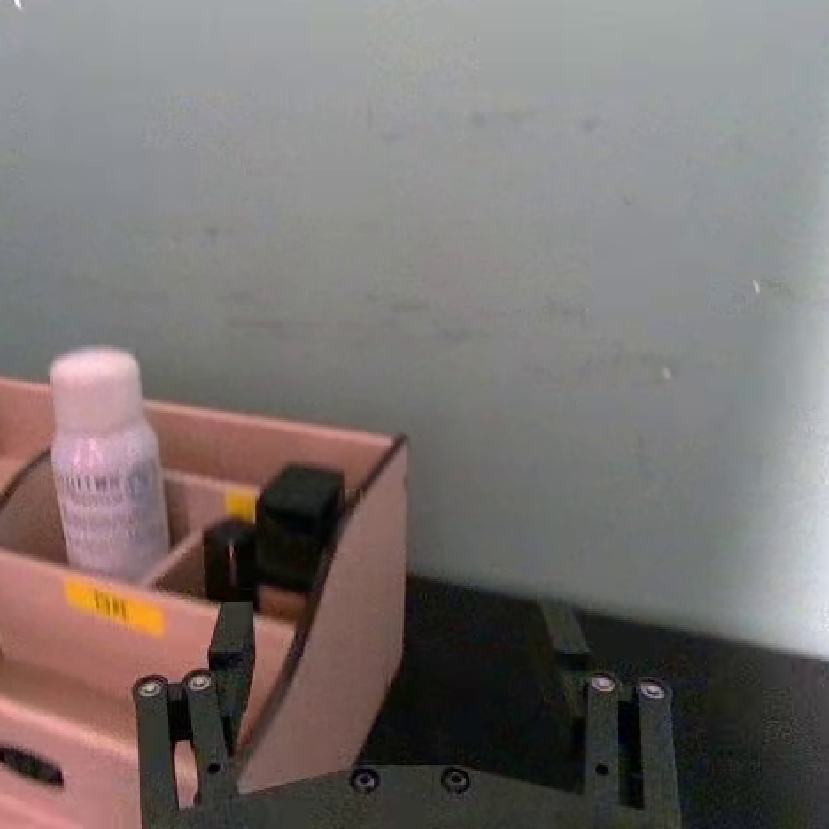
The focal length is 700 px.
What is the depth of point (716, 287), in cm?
36.4
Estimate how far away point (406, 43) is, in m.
0.37
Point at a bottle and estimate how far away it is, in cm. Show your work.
Pixel: (105, 443)
Edge pixels: (54, 470), (158, 459)
Apparent size = sqrt((158 - 54)^2 + (470 - 459)^2) = 105 px
Real size ≈ 4.2 cm
Depth = focal length * real size / apparent size = 700 * 4.2 / 105 = 28.0 cm
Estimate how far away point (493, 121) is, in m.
0.37
